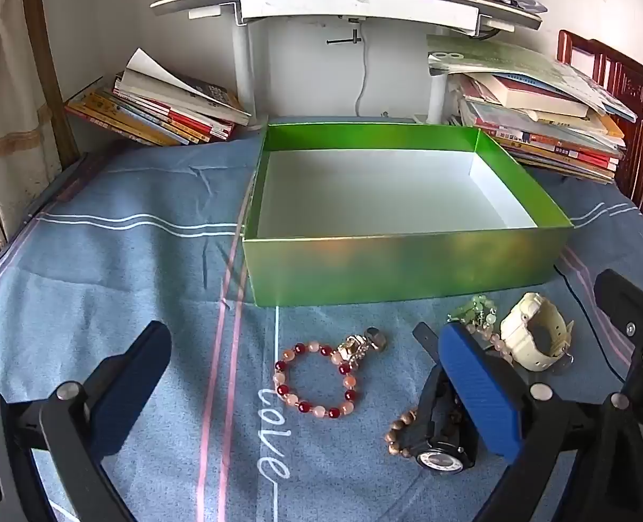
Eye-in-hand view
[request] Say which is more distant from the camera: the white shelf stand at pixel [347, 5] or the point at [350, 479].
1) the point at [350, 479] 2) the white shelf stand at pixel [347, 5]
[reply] 2
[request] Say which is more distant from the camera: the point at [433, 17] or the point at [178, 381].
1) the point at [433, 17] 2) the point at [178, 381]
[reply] 1
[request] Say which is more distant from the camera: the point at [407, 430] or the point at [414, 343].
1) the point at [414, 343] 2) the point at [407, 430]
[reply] 1
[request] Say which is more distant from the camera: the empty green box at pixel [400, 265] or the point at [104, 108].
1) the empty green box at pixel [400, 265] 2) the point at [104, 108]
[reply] 2
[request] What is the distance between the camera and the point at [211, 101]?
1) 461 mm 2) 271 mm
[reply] 1
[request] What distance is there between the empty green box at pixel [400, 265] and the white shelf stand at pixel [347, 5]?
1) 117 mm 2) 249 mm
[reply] 2
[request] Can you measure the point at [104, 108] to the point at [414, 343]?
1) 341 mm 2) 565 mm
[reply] 2
